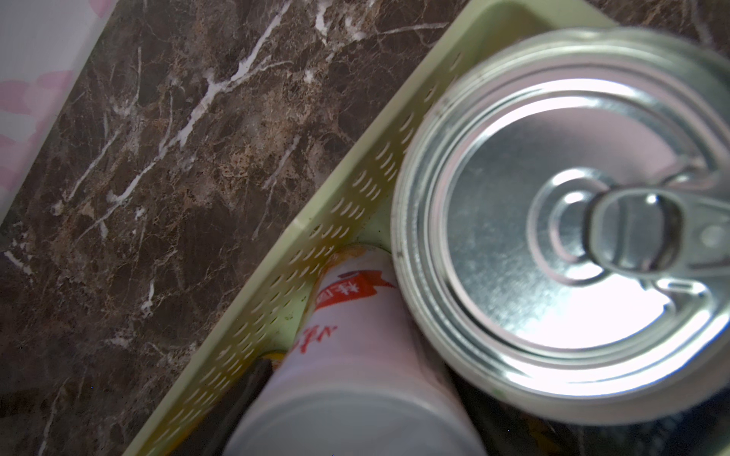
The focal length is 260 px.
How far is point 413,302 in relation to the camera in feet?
0.212

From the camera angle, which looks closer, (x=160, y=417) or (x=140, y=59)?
(x=160, y=417)

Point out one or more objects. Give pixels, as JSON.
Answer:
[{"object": "perforated wall", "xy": [356, 189]}]

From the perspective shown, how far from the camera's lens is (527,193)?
0.063m

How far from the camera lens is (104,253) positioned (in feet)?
0.739

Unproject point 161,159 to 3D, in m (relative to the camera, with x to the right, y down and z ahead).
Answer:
(-0.162, -0.053, 0.212)

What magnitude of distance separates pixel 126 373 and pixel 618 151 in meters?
0.338

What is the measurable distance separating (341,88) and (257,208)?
0.339 ft

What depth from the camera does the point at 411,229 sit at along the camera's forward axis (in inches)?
2.59

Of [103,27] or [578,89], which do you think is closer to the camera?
[578,89]

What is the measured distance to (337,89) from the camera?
183mm

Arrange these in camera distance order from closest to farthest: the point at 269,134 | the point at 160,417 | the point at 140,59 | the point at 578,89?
the point at 578,89
the point at 160,417
the point at 269,134
the point at 140,59

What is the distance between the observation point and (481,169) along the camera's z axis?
0.064m

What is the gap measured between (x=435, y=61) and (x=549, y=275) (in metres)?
0.073

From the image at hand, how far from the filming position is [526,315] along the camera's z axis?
0.207 feet

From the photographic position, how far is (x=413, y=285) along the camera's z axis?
0.213 feet

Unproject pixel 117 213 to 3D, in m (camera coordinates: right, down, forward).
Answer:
(-0.208, -0.011, 0.222)

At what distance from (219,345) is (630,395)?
0.466 feet
